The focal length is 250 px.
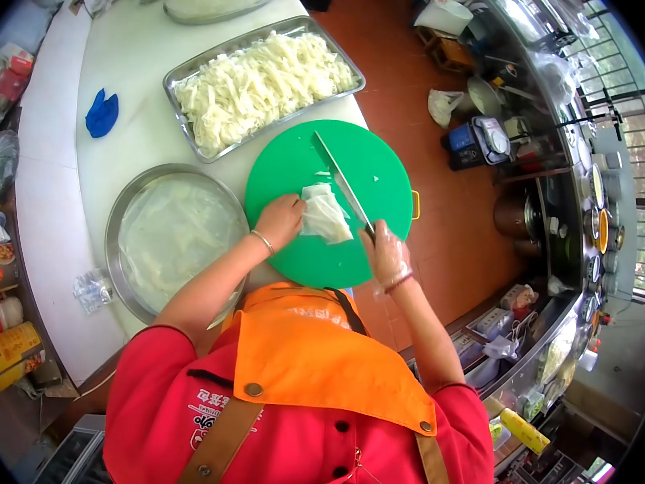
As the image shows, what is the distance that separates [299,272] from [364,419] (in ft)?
1.38

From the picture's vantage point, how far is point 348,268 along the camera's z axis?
0.59 metres

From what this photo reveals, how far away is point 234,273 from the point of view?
409 mm

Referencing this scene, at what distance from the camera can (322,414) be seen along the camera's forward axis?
0.591 feet

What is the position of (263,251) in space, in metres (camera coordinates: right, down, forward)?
(-0.110, 0.017, 0.449)

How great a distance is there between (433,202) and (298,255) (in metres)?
1.22

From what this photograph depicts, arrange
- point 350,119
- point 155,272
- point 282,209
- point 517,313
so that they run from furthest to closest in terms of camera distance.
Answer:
point 517,313 → point 350,119 → point 155,272 → point 282,209

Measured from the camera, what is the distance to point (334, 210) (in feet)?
1.88

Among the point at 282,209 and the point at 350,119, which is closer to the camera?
the point at 282,209

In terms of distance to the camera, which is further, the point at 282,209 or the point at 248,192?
the point at 248,192

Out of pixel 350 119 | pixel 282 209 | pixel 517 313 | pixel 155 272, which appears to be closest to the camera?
pixel 282 209

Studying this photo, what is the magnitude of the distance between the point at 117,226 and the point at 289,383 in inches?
25.93

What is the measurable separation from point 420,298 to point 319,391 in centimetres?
29.3

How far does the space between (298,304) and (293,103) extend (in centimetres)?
48.2

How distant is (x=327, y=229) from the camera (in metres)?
0.57

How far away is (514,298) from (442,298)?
2.005 ft

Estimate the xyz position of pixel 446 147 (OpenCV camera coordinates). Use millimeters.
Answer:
(847, -636, 1439)

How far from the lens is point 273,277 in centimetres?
57.3

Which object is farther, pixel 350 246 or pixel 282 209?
pixel 350 246

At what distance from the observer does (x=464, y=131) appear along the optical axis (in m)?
1.28

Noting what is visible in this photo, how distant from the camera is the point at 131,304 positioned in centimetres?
51.8

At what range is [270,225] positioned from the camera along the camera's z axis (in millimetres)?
473

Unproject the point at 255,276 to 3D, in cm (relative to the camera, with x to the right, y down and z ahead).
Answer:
(-15.3, 7.9, 55.2)
